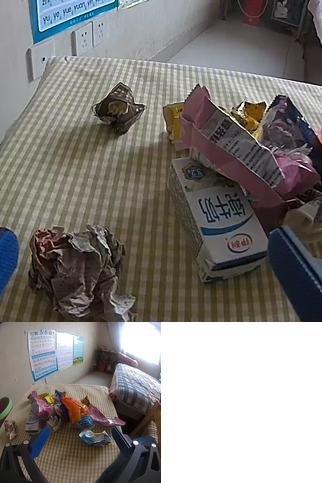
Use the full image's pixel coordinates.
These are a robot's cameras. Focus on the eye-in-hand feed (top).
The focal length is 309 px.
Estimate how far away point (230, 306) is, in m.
0.209
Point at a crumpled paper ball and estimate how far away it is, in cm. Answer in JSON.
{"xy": [80, 270], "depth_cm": 19.1}
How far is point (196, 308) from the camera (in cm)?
20.7
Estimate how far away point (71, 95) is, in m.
0.418
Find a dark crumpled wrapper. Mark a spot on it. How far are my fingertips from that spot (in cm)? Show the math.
Where the fingertips would meet: pixel (144, 223), depth ~ 13.1 cm
Dark crumpled wrapper: pixel (116, 108), depth ~ 34.4 cm
Forward = object depth - fingertip depth = 34.4 - 13.1 = 21.3 cm
Right of the fingertips ~ -3.1 cm
Down from the fingertips ~ -7.4 cm
Straight-line distance = sqrt(forward**2 + right**2 + down**2) = sqrt(21.3**2 + (-3.1)**2 + (-7.4)**2) = 22.8 cm
